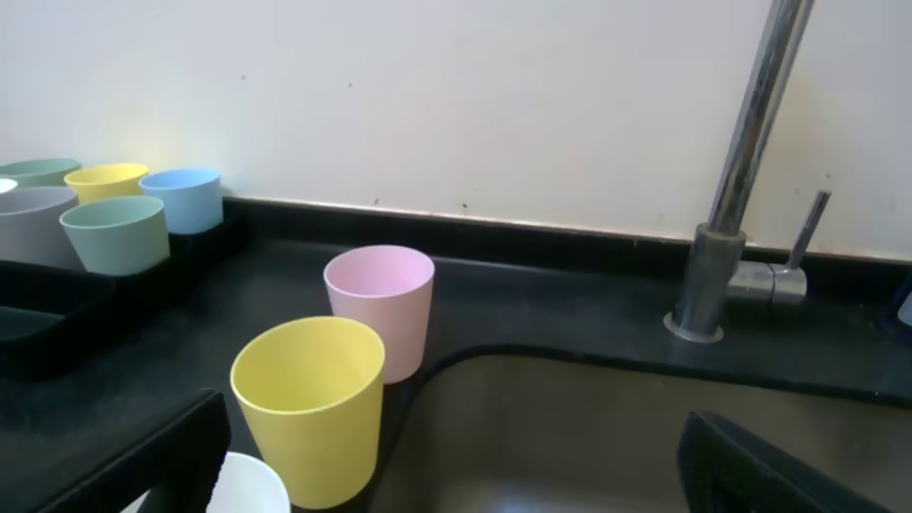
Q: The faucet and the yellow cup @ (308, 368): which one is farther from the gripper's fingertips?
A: The faucet.
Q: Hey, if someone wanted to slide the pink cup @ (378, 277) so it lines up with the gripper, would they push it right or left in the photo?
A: Right.
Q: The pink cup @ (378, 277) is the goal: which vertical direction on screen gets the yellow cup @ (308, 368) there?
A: Up.
